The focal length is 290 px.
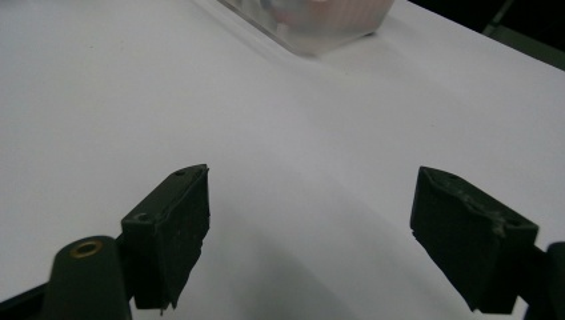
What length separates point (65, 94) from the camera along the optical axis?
0.594 ft

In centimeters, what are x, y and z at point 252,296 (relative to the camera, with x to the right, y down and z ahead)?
(-1.3, 5.8, 12.3)

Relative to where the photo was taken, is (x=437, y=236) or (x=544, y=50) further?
(x=544, y=50)

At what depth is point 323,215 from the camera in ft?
0.509

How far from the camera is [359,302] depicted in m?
0.129

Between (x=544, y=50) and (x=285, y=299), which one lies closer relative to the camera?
(x=285, y=299)

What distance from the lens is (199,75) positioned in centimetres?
21.5

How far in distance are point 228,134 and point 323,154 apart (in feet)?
0.200

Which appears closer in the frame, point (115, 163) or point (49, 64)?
point (115, 163)

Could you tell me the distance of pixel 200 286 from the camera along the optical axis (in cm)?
12.3

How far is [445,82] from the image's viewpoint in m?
0.273

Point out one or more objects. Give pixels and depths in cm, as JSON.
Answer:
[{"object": "bin", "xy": [320, 26], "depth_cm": 23.4}]

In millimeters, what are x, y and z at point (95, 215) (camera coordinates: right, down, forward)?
(-87, 26, 134)

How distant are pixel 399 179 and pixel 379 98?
0.084 m

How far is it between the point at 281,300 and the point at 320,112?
0.131 metres

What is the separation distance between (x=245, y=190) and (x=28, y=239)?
9.7 cm

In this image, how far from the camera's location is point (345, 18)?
0.249 metres

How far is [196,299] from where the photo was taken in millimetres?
119
